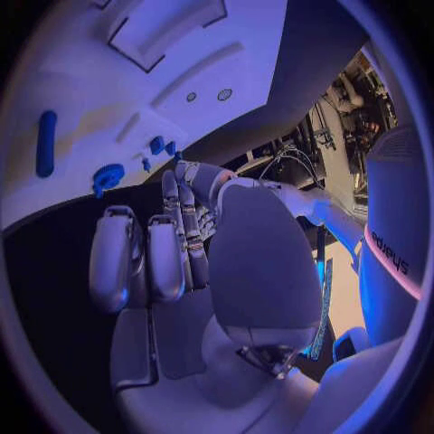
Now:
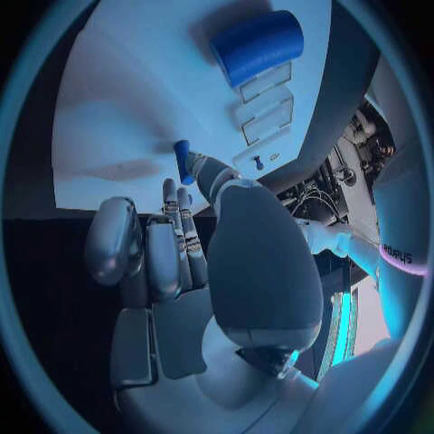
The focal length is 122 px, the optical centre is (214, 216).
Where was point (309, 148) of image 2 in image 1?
[285, 93]
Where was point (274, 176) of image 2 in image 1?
[238, 128]
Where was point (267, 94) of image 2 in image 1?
out of view
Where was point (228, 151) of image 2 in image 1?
[137, 94]
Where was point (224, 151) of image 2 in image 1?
[130, 95]
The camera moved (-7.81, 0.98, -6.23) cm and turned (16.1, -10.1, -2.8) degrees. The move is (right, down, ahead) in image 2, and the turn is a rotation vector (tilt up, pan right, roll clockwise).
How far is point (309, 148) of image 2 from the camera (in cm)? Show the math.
Match in image 1: (285, 93)
Lens distortion: too large to triangulate
Depth by eye ≈ 26.5 cm
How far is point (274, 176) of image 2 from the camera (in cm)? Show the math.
Match in image 1: (238, 128)
Lens distortion: too large to triangulate
Depth by eye ≈ 38.6 cm
